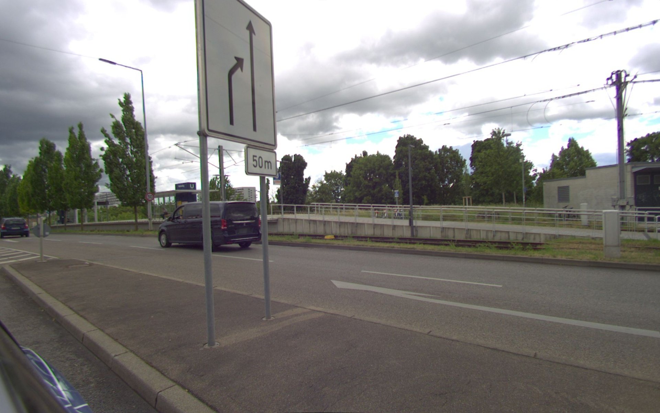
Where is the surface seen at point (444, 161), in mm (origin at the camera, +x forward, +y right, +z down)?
(45928, 16018, -5715)

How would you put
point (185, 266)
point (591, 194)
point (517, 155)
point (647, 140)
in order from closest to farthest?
point (185, 266)
point (591, 194)
point (517, 155)
point (647, 140)

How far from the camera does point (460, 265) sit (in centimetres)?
869

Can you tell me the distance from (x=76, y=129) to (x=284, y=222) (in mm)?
24141

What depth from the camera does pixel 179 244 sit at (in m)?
13.8

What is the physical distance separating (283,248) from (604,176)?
80.3 feet

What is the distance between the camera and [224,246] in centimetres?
1213

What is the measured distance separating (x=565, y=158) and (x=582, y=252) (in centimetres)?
3855

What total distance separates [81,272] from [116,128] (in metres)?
21.5

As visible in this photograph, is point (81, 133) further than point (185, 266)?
Yes

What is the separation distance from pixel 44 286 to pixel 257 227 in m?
6.54

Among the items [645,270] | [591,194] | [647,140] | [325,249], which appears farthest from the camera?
[647,140]

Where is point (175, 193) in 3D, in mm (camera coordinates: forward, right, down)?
(33310, -14504, -1153)

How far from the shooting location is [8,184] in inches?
2254

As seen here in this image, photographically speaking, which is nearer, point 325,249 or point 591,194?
point 325,249

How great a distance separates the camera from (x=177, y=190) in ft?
116

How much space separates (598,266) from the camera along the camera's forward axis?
7.94 metres

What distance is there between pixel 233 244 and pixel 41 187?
4100cm

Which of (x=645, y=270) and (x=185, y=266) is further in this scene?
(x=185, y=266)

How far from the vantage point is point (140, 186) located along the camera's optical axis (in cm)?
2559

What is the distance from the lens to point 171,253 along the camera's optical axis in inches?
494

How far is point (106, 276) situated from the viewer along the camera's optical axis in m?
7.34

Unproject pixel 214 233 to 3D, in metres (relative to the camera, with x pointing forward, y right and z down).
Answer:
(12.36, -3.97, 0.97)
